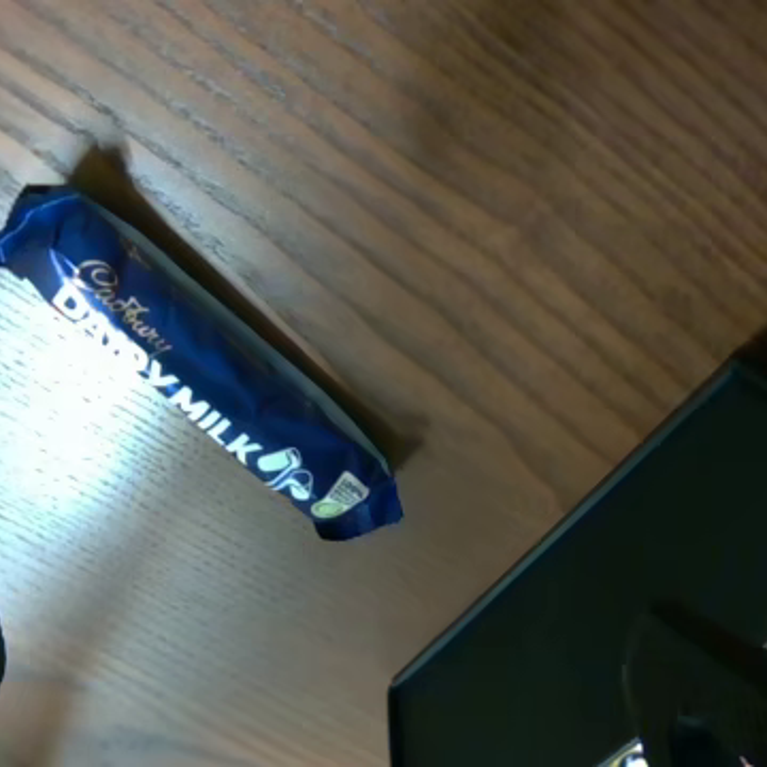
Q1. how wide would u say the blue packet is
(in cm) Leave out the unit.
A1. 3.1

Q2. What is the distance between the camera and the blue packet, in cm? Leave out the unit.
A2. 19.2

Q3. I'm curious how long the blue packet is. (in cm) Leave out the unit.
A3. 14.3

